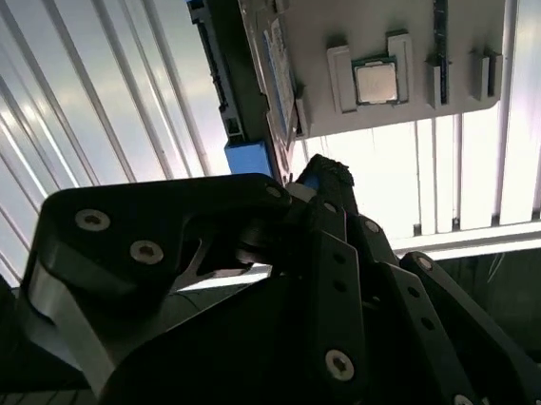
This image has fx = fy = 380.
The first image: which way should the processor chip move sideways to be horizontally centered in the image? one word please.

Left.

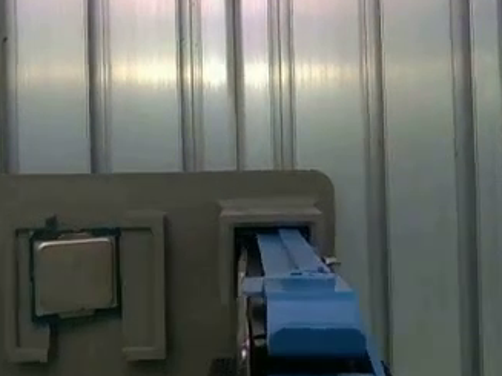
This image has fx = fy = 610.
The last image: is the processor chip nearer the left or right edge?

Left.

